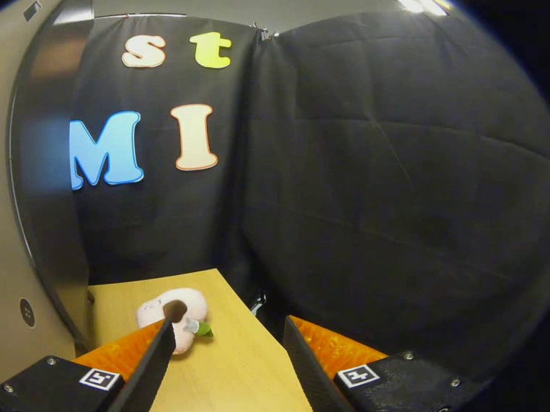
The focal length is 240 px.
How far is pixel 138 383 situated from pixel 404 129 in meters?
0.742

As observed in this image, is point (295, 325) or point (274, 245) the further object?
point (274, 245)

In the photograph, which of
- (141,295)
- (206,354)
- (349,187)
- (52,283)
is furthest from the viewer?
(349,187)

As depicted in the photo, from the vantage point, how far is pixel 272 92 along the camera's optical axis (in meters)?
0.849

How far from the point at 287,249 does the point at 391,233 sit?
364mm

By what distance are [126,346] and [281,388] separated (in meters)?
0.413

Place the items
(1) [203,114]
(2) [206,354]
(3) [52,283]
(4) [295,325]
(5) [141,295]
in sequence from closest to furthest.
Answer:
(4) [295,325], (3) [52,283], (2) [206,354], (5) [141,295], (1) [203,114]

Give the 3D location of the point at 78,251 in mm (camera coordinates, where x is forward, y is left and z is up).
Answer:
(364, 428, -113)

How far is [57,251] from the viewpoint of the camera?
9.44 inches

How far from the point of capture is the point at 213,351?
38.9cm

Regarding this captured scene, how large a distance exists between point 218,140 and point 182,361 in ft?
2.750

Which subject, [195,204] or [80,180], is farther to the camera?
[195,204]

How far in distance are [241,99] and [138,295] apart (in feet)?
3.067

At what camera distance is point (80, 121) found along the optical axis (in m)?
0.521

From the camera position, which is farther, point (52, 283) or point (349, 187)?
point (349, 187)

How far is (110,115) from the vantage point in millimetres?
606

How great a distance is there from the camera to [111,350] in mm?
72

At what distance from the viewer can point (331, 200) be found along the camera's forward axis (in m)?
0.700

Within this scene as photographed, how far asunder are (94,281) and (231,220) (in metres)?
0.611

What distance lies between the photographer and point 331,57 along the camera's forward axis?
26.66 inches

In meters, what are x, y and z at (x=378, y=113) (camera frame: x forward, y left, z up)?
(0.600, -0.331, 0.316)

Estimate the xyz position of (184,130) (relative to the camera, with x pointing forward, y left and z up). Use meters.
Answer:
(0.781, 0.326, 0.333)

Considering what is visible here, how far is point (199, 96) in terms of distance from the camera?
0.812 meters
